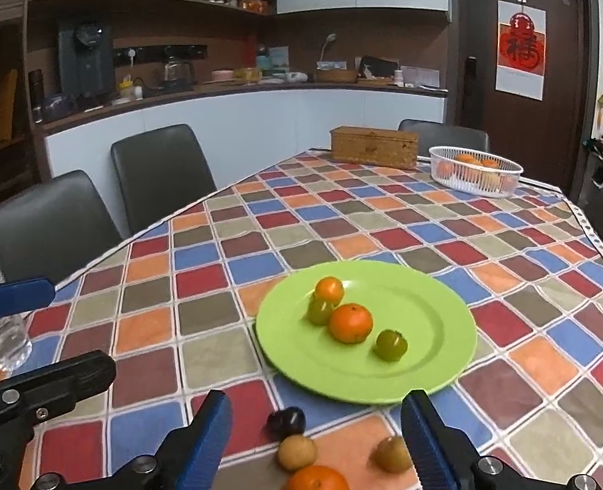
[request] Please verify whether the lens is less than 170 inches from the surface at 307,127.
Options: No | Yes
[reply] Yes
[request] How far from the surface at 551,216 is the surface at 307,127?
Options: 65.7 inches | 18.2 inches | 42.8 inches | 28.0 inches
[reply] 65.7 inches
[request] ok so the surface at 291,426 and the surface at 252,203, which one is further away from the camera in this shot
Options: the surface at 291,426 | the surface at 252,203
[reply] the surface at 252,203
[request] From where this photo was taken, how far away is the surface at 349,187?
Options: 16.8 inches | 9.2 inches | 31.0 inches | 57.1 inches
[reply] 31.0 inches
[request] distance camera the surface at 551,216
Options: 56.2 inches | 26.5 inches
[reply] 26.5 inches
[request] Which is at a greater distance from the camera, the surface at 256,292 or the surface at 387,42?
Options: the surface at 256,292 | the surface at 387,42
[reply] the surface at 387,42
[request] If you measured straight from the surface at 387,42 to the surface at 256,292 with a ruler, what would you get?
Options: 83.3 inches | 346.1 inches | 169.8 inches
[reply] 83.3 inches
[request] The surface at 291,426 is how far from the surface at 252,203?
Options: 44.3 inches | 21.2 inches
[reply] 21.2 inches
